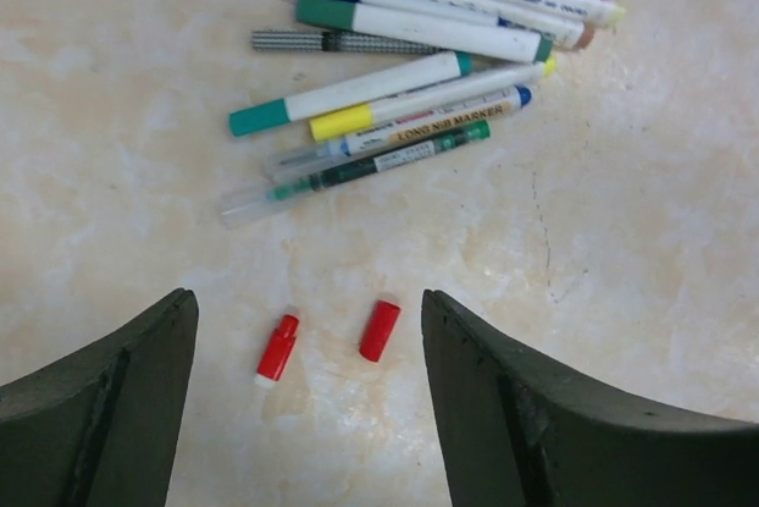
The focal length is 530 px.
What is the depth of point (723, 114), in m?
0.26
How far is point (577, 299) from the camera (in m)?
0.27
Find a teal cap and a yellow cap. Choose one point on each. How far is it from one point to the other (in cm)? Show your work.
Teal cap: pixel (265, 115), depth ≈ 26.3 cm
Yellow cap: pixel (350, 120), depth ≈ 26.1 cm
Difference in the image plane ≈ 4.3 cm
Depth difference = 26.3 - 26.1 = 0.2 cm
Straight-line distance = √(difference in the image plane² + depth difference²) = √(4.3² + 0.2²) = 4.3 cm
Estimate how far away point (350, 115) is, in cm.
26.1
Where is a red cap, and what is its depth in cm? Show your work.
Position in the image: (387, 310)
Edges: (366, 358), (390, 303)
Apparent span = √((390 - 366)² + (358 - 303)²) = 60 px
Real span ≈ 3.1 cm
Depth = focal length × real span / apparent span = 530 × 3.1 / 60 = 27.4 cm
